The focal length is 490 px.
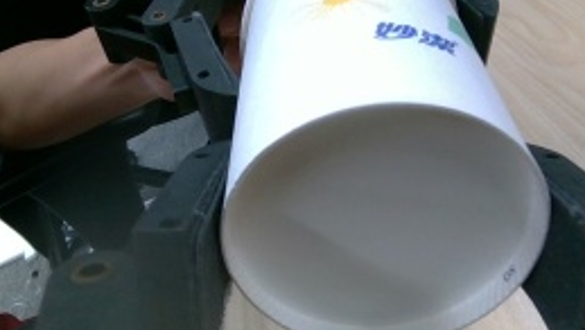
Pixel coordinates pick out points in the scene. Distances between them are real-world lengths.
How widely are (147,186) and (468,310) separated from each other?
1.405m

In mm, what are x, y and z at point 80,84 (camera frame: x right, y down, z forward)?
(-155, -59, 368)

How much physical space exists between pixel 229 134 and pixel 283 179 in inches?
2.27

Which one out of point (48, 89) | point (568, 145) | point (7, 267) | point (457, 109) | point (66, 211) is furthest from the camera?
point (7, 267)

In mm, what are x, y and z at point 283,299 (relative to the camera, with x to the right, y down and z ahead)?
(-1, 20, 75)

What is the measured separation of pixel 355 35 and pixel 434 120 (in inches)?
0.71

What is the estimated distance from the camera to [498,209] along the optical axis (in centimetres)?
6.8

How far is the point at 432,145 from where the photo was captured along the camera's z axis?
0.200 ft

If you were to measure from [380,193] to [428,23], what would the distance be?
28 mm

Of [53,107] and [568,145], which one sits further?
[53,107]

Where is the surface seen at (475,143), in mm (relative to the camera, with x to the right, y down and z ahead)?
(23, -3, 61)

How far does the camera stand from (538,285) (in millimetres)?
78

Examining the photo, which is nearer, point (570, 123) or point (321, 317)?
point (321, 317)

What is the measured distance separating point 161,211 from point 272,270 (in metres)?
0.018

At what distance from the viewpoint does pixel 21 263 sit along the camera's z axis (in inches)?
58.32

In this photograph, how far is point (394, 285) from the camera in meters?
0.075

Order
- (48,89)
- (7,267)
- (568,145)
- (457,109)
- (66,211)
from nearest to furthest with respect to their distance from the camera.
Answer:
(457,109) < (568,145) < (48,89) < (66,211) < (7,267)

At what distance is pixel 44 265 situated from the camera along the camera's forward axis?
1.432m

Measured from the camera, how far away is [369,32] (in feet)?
0.223

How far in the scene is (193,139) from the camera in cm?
157.3

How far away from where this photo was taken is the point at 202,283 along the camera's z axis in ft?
0.212

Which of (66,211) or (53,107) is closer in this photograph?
(53,107)
